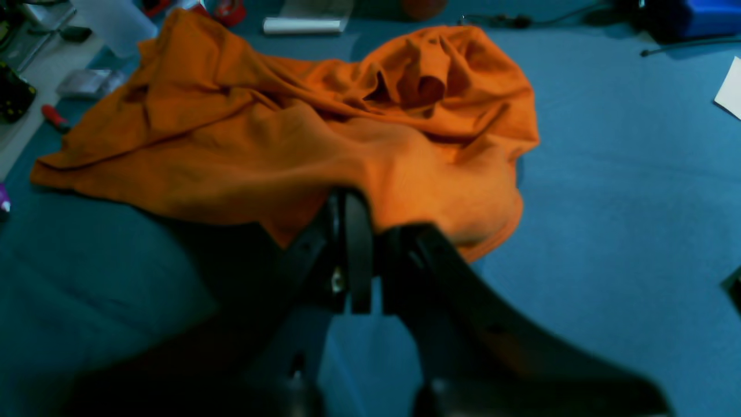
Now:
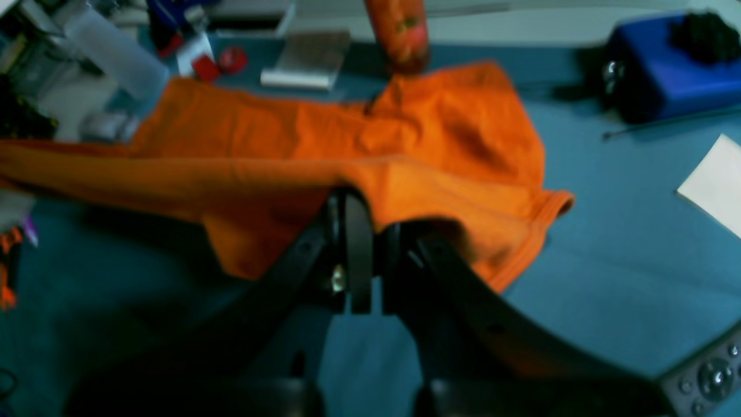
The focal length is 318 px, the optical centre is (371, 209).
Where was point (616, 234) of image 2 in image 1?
[669, 141]
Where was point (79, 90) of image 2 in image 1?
[57, 55]
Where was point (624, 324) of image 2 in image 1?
[695, 224]
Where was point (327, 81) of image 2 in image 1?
[338, 24]
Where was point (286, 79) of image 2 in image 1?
[292, 25]
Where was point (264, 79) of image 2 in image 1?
[267, 26]
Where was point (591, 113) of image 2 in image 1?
[624, 34]
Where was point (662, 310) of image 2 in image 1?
[732, 207]
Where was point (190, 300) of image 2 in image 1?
[190, 245]
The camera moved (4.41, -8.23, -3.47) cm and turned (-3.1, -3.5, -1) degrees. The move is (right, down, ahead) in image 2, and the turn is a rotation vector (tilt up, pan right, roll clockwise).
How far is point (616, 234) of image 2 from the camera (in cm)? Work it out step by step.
Same point in image 1: (669, 141)
Lens distortion: small
Without the rotation = (669, 141) rotated by (3.1, 3.5, 1) degrees = (714, 124)
Disparity in y = 124 − 234 = -110 px
Pixels from centre = 124 − 209 = -85 px
Depth = (focal length × move down − pixels from centre × move ahead) ÷ disparity = (318 × (-8.23) − (-85) × (-3.47)) ÷ (-110) = (-2617.14 − 294.95) ÷ (-110) = -2912.09 ÷ (-110) = 26.5 cm
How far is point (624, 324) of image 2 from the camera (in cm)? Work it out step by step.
Same point in image 1: (695, 224)
Lens distortion: small
Without the rotation = (695, 224) rotated by (3.1, 3.5, 1) degrees = (736, 213)
Disparity in x = 736 − 624 = 112 px
Pixels from centre = 736 − 371 = 365 px
Depth = (focal length × move right − pixels from centre × move ahead) ÷ disparity = (318 × 4.41 − 365 × (-3.47)) ÷ 112 = (1402.38 − (-1266.55)) ÷ 112 = 2668.93 ÷ 112 = 23.8 cm
